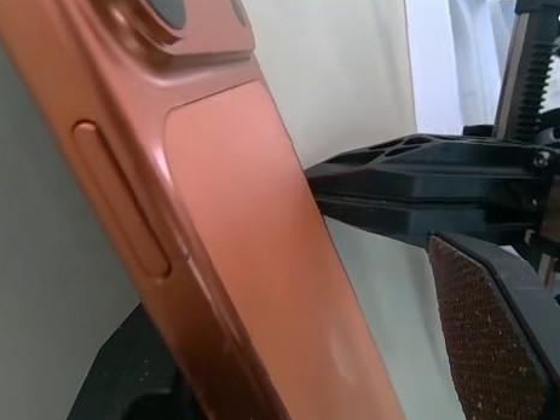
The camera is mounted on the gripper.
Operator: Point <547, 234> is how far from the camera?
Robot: about 14.5 cm
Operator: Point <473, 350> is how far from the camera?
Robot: about 7.7 cm
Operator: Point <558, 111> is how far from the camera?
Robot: about 15.6 cm
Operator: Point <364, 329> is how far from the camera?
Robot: about 11.7 cm
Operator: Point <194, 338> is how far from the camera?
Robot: about 5.8 cm
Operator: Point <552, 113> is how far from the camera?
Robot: about 15.7 cm
